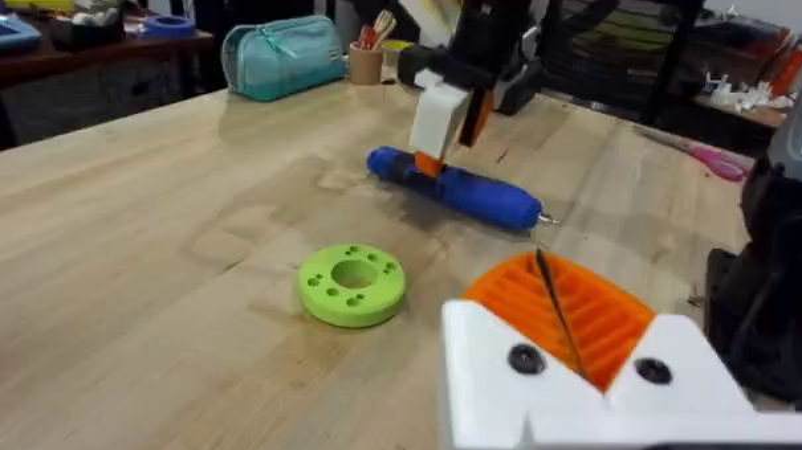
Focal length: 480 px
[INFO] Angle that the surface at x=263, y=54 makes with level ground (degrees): 58
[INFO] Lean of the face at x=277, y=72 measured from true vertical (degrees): 11
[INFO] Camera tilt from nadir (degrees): 56
